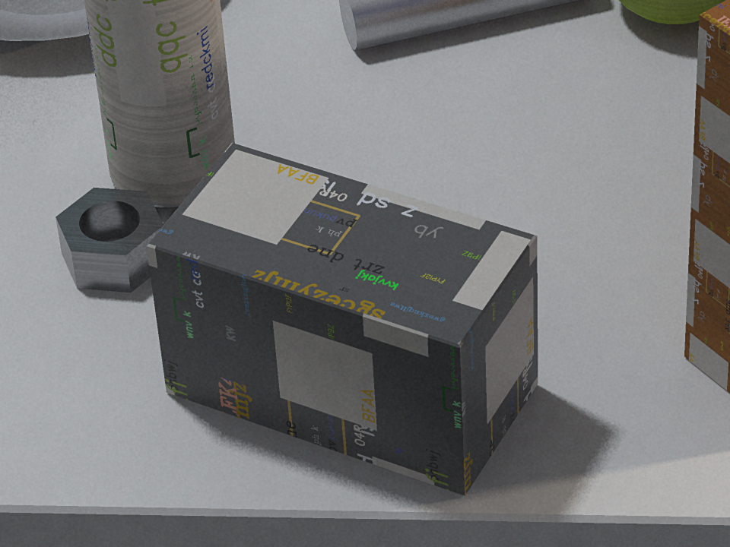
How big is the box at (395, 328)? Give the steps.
True size ≈ 15.8 cm
Opposite edges: (148, 243), (538, 378)
Size in pixels = √((538 − 148)² + (378 − 243)²) = 413 px
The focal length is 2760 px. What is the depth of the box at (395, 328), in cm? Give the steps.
Depth = focal length × true size ÷ size in pixels = 2760 × 15.8 ÷ 413 = 105.6 cm
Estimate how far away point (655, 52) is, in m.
1.194
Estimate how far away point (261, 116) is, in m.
1.174
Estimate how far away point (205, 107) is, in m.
1.101
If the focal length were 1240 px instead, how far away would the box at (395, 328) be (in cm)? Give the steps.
Depth = focal length × true size ÷ size in pixels = 1240 × 15.8 ÷ 413 = 47.4 cm
